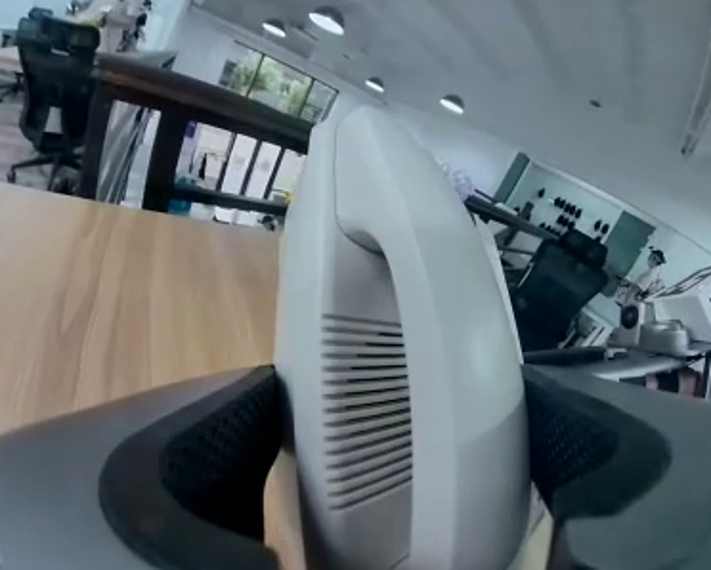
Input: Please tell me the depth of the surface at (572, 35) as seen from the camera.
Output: 2144 millimetres
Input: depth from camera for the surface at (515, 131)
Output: 4610 millimetres
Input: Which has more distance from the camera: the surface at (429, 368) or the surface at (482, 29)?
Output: the surface at (482, 29)
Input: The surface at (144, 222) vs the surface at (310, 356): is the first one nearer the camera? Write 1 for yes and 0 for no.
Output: 0
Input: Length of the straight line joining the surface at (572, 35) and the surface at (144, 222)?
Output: 4579 millimetres
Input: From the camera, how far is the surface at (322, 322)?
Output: 81 millimetres
